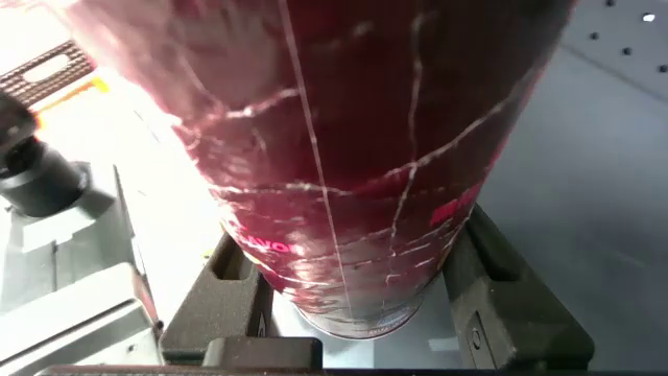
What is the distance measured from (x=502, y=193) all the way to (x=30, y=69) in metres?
0.79

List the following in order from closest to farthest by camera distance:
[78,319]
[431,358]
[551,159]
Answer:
[431,358], [551,159], [78,319]

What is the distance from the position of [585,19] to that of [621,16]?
26 mm

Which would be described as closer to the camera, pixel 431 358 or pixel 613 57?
pixel 431 358

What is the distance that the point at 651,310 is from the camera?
170 mm

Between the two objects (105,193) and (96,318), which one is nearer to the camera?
(96,318)

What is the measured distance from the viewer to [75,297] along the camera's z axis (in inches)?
14.68

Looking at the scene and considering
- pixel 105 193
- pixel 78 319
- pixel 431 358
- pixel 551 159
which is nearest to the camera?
pixel 431 358

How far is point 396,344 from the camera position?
0.18 meters

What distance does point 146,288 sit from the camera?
0.41m

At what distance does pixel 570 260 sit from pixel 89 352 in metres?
0.45

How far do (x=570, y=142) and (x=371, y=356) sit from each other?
19.3 centimetres

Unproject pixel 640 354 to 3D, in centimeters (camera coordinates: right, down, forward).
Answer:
(14.6, 8.0, 16.1)

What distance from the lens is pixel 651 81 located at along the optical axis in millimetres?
241

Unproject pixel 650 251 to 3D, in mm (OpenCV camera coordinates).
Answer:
(173, 35, 185)

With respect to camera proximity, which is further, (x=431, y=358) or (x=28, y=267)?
(x=28, y=267)

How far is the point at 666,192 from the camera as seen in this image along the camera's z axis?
7.86 inches

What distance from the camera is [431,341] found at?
0.592ft

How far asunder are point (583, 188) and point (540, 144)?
41 mm

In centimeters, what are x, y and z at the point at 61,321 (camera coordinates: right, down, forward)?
(-28.7, 14.2, 35.7)

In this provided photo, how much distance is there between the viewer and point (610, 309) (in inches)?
6.82

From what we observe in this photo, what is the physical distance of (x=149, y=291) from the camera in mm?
410

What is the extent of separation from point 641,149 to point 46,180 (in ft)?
1.87
